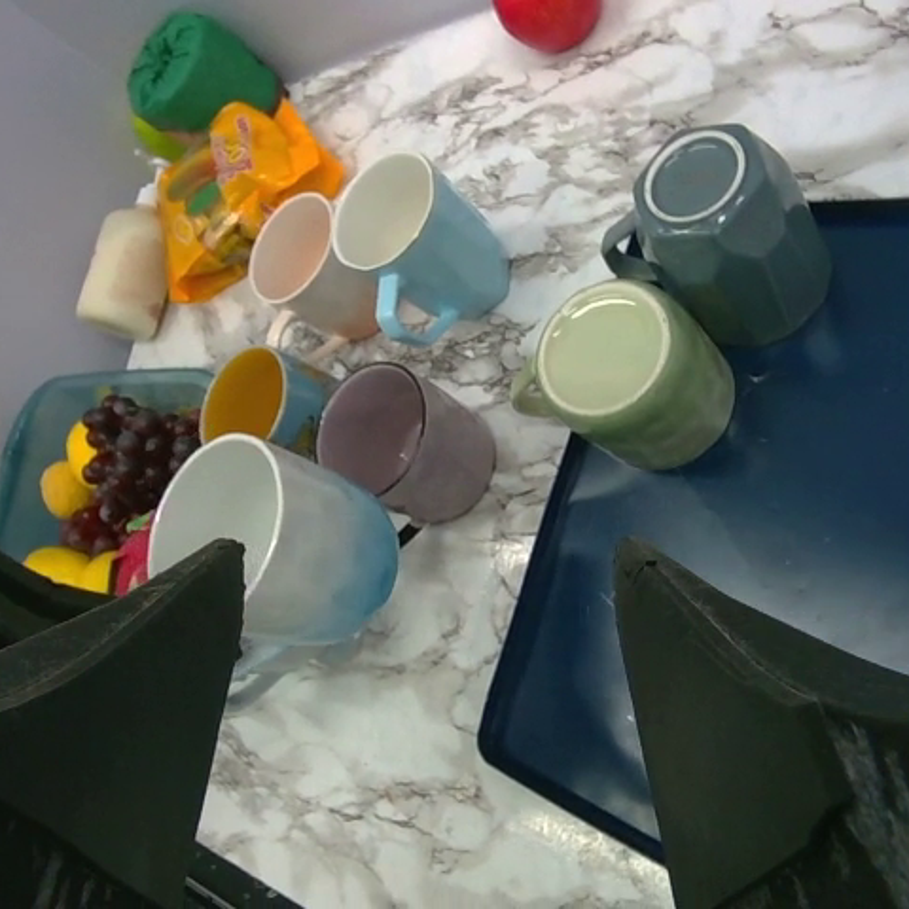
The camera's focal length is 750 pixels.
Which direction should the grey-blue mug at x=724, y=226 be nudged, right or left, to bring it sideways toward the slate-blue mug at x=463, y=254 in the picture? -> Left.
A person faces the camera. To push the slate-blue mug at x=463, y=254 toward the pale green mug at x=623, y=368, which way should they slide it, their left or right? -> Left.
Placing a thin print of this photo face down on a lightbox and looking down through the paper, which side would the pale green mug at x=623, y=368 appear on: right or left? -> Left.
